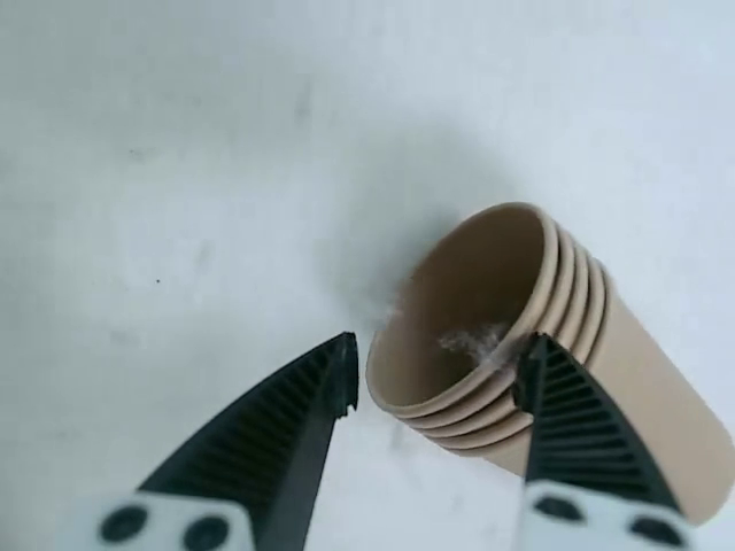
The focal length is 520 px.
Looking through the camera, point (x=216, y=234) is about eight inches away.
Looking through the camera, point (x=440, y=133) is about seven inches away.
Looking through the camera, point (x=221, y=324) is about eight inches away.
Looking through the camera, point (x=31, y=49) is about seven inches away.
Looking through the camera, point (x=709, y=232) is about eight inches away.
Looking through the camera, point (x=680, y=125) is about seven inches away.
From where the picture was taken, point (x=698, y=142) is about seven inches away.
